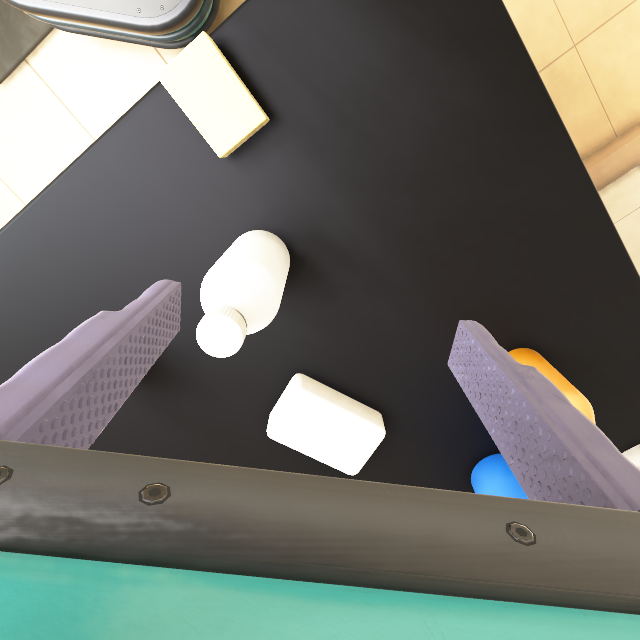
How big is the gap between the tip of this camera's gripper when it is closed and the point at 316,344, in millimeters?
333

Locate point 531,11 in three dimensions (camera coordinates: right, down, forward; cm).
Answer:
(55.0, -80.2, 114.9)

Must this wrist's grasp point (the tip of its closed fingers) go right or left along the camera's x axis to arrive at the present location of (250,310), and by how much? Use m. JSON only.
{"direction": "left", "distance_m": 0.052}

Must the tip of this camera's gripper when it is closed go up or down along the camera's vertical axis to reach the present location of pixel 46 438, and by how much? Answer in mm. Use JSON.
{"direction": "down", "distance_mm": 25}

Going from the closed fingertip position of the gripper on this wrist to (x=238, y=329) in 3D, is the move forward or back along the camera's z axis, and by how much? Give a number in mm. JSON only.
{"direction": "forward", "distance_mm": 87}

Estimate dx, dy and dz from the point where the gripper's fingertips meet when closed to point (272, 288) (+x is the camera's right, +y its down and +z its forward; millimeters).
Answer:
(-39, -28, 154)

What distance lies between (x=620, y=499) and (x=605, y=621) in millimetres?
52

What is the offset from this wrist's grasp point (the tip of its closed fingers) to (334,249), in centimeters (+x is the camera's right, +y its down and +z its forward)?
(1.7, -8.1, 28.9)

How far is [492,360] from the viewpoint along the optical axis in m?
0.168

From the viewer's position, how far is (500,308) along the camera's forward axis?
52.3 centimetres

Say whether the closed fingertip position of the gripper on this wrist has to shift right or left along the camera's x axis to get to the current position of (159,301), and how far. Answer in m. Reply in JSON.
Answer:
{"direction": "left", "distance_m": 0.063}

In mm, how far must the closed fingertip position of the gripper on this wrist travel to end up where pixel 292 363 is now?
347

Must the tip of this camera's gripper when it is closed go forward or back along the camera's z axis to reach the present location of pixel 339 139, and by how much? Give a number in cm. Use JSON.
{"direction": "forward", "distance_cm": 24.8}

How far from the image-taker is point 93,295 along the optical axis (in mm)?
517

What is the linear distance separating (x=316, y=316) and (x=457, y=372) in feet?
1.100

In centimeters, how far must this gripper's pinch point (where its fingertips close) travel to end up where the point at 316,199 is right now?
30.0

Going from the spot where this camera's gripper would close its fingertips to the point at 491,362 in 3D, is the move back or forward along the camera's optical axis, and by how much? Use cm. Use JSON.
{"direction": "back", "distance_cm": 4.0}

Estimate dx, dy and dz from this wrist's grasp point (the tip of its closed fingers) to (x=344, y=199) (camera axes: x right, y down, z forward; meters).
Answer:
(0.027, -0.132, 0.269)

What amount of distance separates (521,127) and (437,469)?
0.435 meters

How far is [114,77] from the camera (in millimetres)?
1204
